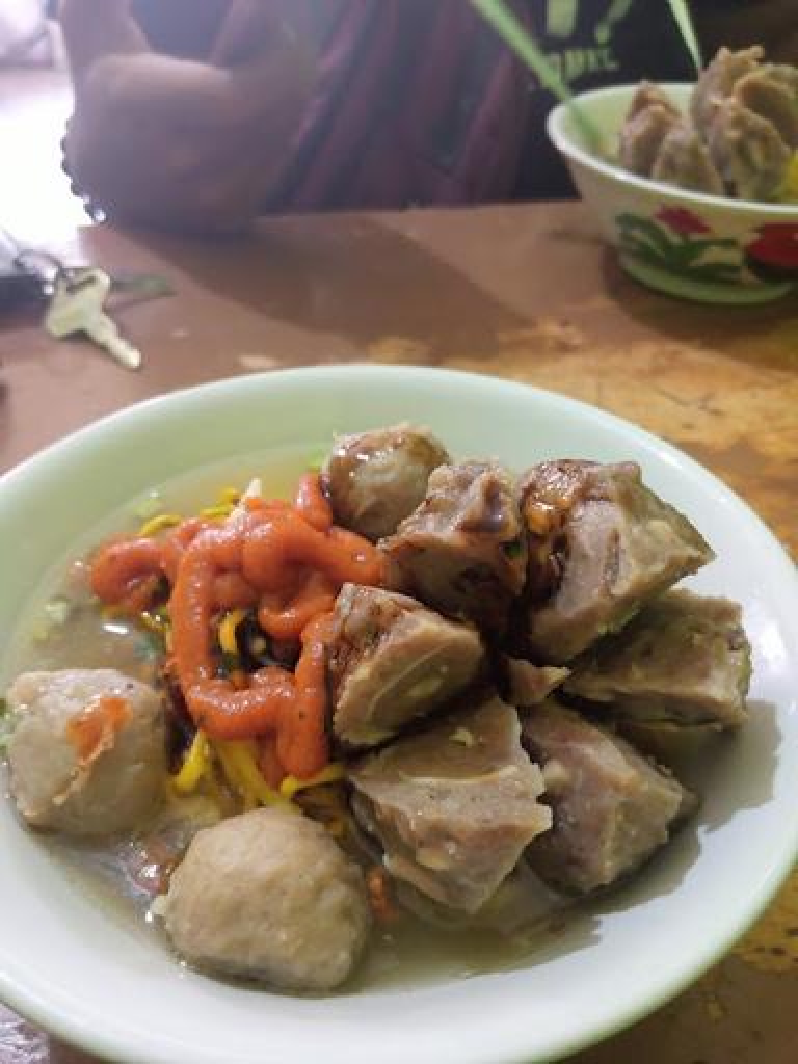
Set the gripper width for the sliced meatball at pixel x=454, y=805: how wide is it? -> About 3.4 cm
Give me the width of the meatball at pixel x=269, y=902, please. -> About 3.7 cm
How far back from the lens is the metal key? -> About 50.3 cm
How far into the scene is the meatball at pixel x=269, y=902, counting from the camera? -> About 29.2 cm
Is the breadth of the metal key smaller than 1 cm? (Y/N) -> N
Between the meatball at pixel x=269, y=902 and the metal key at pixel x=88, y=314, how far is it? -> About 26.1 cm
